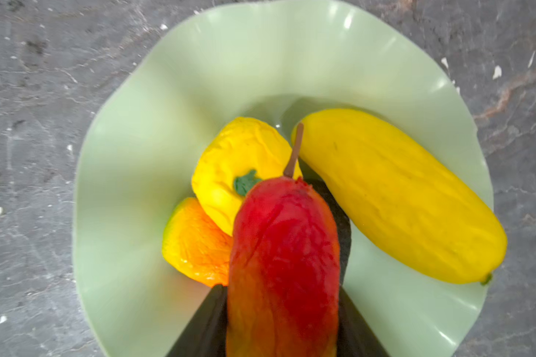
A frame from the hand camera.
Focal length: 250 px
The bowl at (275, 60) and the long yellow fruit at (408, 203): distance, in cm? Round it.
10 cm
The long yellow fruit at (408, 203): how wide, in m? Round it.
0.05 m
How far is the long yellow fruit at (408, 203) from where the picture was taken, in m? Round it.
0.12 m
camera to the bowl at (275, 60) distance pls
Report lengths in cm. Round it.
15 cm
